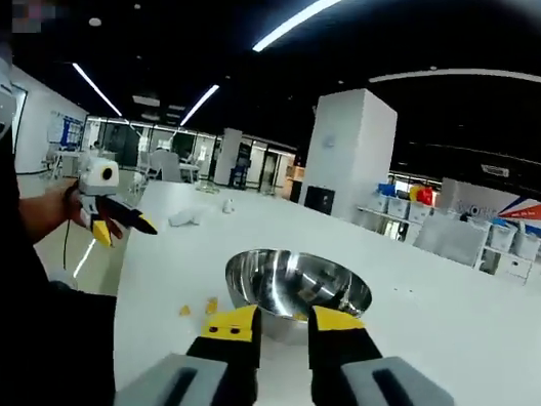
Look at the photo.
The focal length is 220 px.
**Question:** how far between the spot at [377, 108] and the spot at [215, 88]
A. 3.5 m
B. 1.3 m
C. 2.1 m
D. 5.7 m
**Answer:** A. 3.5 m

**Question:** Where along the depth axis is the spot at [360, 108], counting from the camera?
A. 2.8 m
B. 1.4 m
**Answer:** A. 2.8 m

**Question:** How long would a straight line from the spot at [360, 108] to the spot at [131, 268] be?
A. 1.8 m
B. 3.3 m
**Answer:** B. 3.3 m

